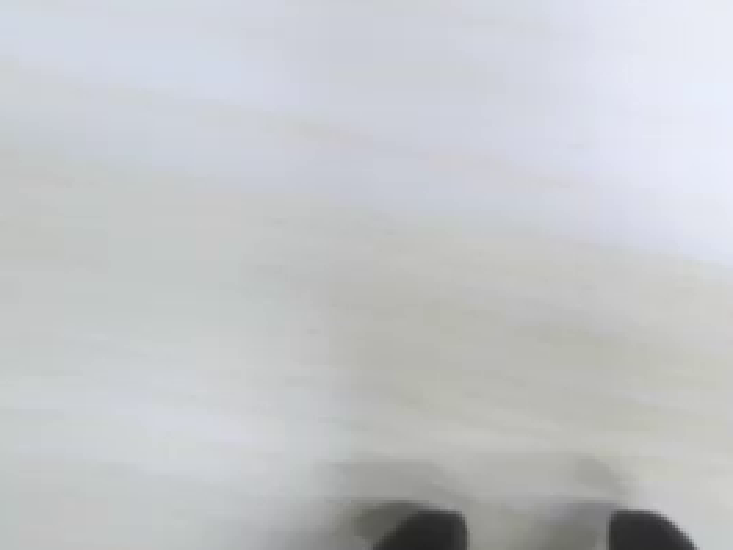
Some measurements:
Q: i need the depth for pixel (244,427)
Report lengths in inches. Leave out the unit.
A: 5
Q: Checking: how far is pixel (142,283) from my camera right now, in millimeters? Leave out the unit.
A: 121
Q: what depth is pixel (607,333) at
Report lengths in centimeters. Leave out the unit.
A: 12
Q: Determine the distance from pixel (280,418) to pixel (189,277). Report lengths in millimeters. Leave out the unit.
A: 21
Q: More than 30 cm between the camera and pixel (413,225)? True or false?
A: False.
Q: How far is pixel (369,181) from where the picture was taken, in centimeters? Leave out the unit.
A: 12
